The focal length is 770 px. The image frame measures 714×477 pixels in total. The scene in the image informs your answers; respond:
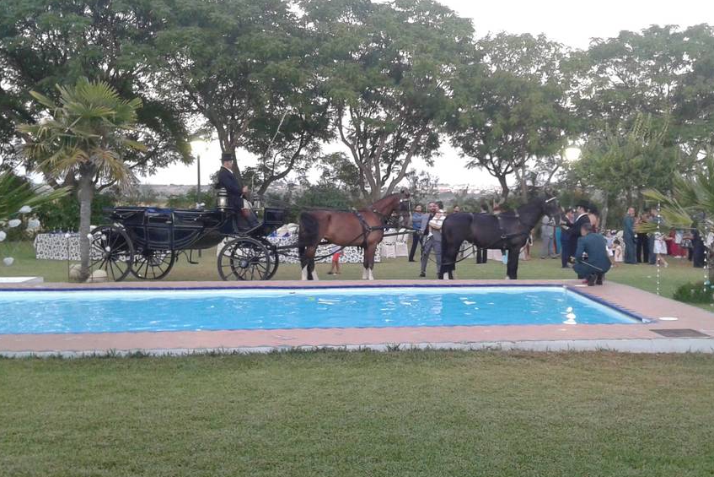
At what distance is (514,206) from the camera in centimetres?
3483

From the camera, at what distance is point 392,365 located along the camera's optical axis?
23.4 ft

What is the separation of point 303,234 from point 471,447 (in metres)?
10.7

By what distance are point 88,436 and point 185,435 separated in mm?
616

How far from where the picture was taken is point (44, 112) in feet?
87.5

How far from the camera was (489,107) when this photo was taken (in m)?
31.1

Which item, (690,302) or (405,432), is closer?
(405,432)

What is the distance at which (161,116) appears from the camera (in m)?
29.4

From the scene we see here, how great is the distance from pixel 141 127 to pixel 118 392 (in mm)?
25182

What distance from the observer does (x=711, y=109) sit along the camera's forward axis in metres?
31.3

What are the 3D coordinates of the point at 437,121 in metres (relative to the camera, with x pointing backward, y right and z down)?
(-29.36, 3.06, -4.47)

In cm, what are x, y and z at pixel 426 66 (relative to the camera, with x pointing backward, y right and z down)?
(-2766, 251, -618)

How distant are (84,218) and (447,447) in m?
12.1

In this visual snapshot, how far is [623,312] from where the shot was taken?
10574 mm

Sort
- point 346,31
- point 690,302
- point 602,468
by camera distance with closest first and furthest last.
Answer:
point 602,468
point 690,302
point 346,31

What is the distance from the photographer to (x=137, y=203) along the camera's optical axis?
107 ft

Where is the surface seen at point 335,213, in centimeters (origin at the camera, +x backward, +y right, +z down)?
(-1553, -42, -51)

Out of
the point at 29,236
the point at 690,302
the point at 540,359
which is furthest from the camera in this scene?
the point at 29,236

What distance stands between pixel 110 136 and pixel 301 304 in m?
5.25

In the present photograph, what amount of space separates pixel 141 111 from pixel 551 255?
1589 cm

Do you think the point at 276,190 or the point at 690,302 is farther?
the point at 276,190

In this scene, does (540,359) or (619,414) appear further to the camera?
(540,359)

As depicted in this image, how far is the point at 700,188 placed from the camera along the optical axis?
12088 mm
